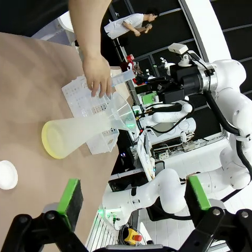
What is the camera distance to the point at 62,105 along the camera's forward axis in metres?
0.595

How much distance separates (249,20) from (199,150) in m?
3.644

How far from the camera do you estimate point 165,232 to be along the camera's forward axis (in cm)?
269.4

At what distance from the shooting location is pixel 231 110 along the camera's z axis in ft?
1.523

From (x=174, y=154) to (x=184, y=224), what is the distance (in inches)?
96.78

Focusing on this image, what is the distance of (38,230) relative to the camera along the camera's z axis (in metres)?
0.083

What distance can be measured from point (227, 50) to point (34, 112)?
455.3cm

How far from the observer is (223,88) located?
1.637ft

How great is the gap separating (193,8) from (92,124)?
4.427 meters

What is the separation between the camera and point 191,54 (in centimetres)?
48.3

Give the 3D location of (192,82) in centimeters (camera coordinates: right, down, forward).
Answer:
(17.1, -11.5, 46.8)

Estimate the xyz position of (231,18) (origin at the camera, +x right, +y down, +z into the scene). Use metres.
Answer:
(2.471, -2.571, 3.499)

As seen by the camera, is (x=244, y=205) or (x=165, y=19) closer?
(x=244, y=205)

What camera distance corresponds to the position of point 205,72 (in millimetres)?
470

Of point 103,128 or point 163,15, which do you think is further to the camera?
point 163,15

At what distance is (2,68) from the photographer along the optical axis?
359mm

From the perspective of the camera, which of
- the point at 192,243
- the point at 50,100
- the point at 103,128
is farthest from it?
the point at 50,100
